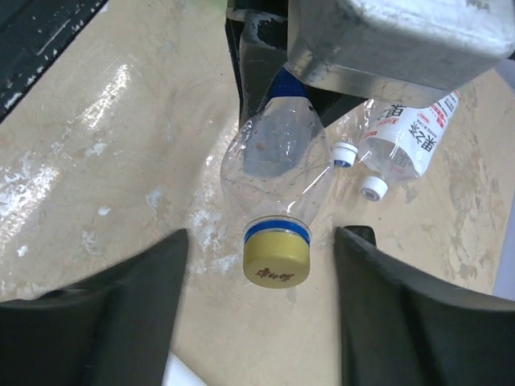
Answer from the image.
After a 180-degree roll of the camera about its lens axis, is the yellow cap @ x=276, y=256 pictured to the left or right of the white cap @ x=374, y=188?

right

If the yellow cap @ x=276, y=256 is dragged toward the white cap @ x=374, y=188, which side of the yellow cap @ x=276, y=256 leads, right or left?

right

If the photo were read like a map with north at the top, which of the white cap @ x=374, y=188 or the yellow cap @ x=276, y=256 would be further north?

the white cap

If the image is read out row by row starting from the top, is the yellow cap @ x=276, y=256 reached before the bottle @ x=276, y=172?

no

